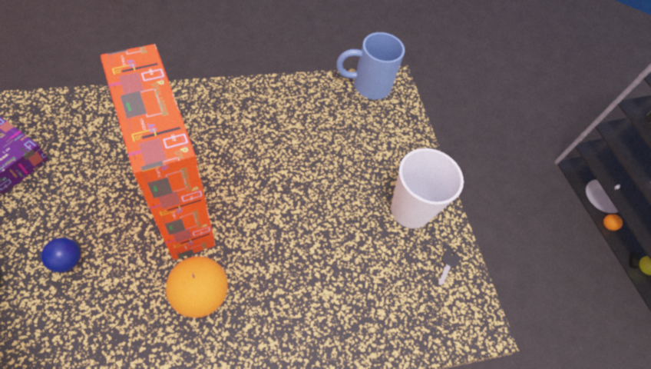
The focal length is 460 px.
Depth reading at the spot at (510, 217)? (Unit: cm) 181.0 centimeters
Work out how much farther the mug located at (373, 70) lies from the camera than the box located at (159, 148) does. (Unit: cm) 29.7 centimeters
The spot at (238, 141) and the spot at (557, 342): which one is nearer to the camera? the spot at (238, 141)
